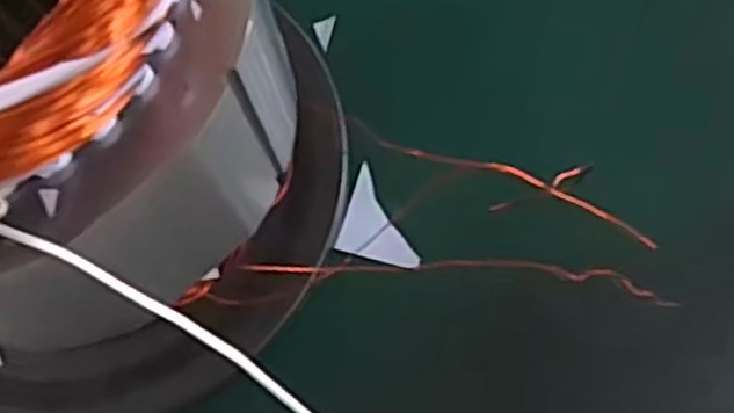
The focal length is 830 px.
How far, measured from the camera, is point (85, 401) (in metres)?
0.300

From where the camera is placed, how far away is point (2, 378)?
304 millimetres

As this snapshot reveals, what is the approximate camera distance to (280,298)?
0.298 m

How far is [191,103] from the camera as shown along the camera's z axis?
0.689 ft

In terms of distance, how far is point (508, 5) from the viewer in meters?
0.379

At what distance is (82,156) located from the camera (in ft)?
0.696

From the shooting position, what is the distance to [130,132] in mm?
216

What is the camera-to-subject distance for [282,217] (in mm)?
314
